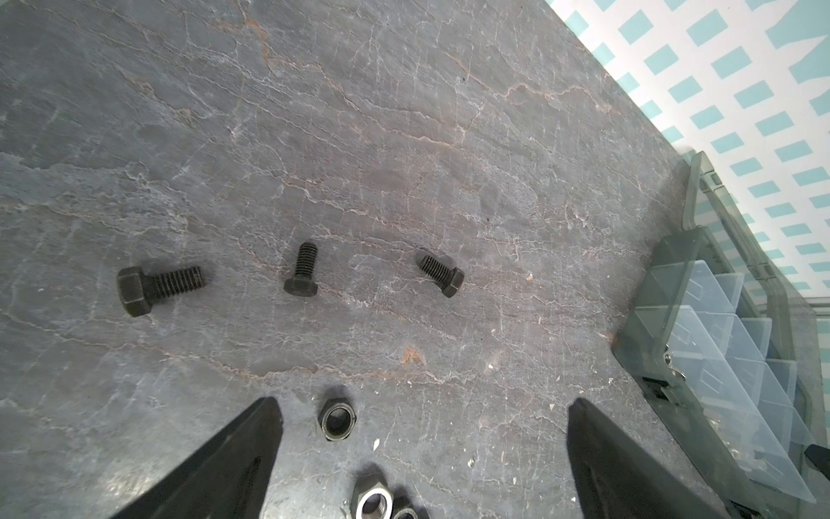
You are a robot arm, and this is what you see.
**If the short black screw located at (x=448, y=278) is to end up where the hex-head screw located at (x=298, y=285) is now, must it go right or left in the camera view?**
left

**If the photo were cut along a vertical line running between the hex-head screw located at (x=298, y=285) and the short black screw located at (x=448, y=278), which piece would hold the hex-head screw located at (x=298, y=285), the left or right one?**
left

